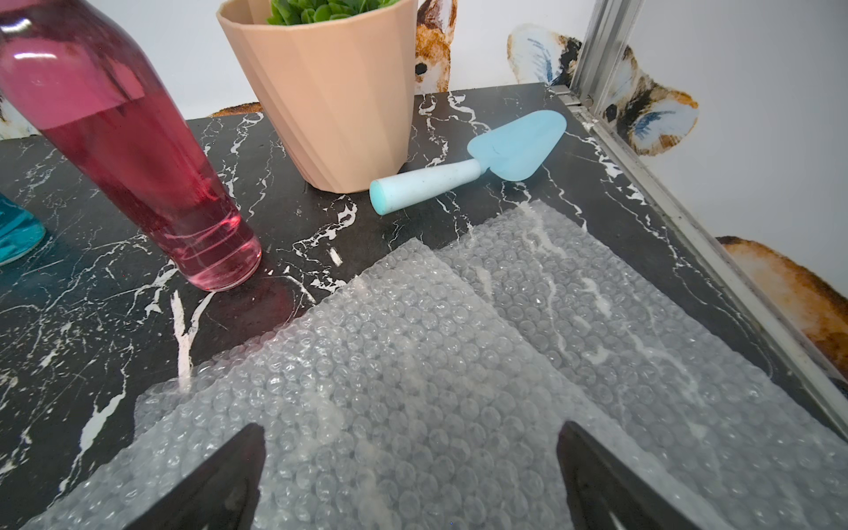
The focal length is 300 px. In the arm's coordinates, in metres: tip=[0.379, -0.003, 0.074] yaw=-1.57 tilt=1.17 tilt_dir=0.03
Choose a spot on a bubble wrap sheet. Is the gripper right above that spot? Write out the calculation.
Bubble wrap sheet: at (702, 409)
Going straight down, the gripper lands at: (421, 471)
Error right in the picture ≈ 0.144 m
Error up in the picture ≈ 0.026 m
Picture right, in the arm's axes = (cos(yaw), sin(yaw)) = (cos(-1.57), sin(-1.57)) = (0.001, -1.000)
Picture up, in the arm's axes = (-sin(yaw), cos(yaw)) = (1.000, 0.001)
Move = error right × picture right + error up × picture up = 0.144 × (0.001, -1.000) + 0.026 × (1.000, 0.001) = (0.026, -0.144) m
New position = tip + move = (0.379, -0.003) + (0.026, -0.144) = (0.405, -0.147) m
Length of the move = √(0.026² + (-0.144)²) = 0.146 m
Lined up (within 0.02 m)? 0.146 ≥ 0.02, so no
